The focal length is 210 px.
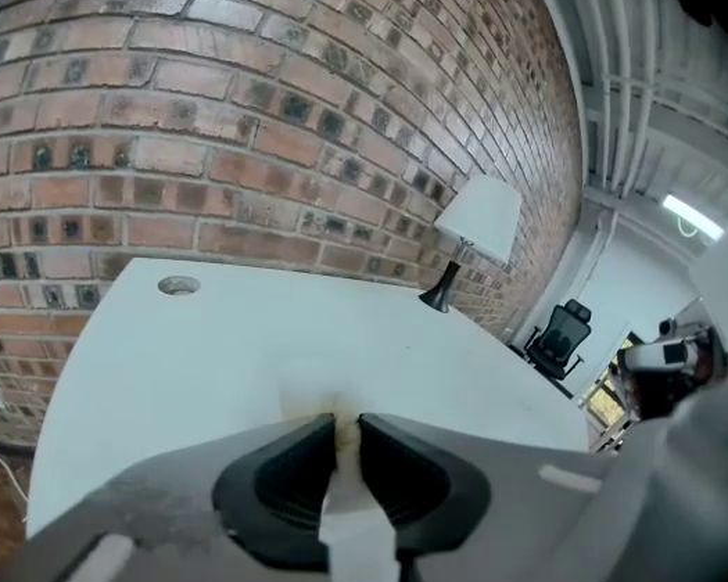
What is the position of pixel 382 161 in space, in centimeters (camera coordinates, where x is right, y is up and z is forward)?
(4.2, 27.6, 41.4)

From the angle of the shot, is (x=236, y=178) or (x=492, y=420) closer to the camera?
(x=492, y=420)

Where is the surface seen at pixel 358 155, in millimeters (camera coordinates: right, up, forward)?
(-6, 267, 380)

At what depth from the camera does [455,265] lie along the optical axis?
22.12 inches

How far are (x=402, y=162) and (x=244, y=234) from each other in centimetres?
37.1

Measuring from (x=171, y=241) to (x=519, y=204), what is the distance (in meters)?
0.737

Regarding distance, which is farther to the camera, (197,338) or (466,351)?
(466,351)

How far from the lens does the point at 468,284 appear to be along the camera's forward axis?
929 mm

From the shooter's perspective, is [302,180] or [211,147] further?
[302,180]

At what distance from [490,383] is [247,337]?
0.378 metres

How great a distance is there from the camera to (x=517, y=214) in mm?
462

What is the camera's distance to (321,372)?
203mm

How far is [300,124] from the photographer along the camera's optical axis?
29.4 centimetres

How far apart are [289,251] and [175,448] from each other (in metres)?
0.366

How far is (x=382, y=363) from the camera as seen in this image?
25.6 cm

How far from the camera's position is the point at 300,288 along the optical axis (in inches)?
14.13

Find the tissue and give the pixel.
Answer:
[357, 552]

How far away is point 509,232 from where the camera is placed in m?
0.463
